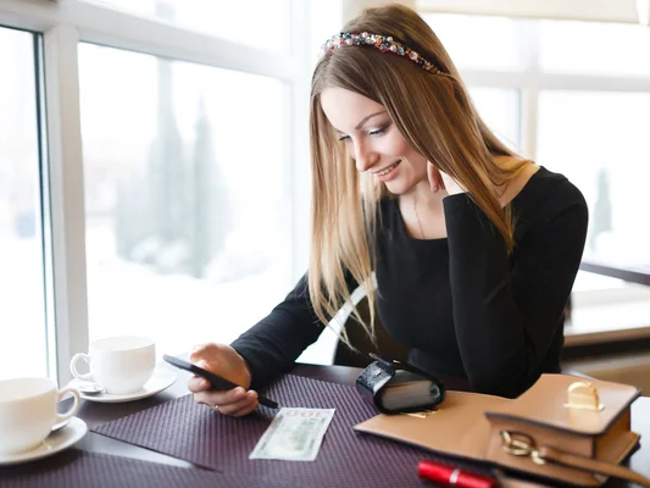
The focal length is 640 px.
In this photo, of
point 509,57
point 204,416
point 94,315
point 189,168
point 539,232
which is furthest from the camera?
point 509,57

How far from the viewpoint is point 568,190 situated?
1126 millimetres

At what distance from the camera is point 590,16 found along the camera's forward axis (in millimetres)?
2050

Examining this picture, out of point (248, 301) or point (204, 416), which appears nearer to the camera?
point (204, 416)

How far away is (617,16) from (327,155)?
1.38 metres

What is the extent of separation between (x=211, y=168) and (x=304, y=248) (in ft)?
1.39

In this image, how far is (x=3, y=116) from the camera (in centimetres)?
117

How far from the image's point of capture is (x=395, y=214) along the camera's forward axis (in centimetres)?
132

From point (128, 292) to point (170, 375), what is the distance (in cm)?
55

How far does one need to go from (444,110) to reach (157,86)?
0.79 metres

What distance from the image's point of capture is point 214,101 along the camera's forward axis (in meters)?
1.78

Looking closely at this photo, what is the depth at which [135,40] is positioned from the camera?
1.34 meters

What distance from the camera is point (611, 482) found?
2.04 ft

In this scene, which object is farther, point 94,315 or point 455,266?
point 94,315

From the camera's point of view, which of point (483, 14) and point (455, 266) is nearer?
point (455, 266)

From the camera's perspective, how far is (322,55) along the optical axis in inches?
44.7

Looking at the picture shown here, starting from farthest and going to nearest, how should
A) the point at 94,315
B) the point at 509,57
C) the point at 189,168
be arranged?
the point at 509,57 → the point at 189,168 → the point at 94,315

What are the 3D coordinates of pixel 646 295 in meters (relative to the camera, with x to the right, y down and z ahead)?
(1.26, 0.20, 2.48)

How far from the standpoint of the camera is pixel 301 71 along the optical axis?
6.57ft

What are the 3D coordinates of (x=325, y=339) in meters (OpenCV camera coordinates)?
(0.00, 0.30, 2.01)

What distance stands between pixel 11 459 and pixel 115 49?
937mm

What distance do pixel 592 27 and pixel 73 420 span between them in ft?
7.40

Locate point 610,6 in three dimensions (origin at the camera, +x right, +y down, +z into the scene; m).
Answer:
(0.93, -0.77, 2.07)
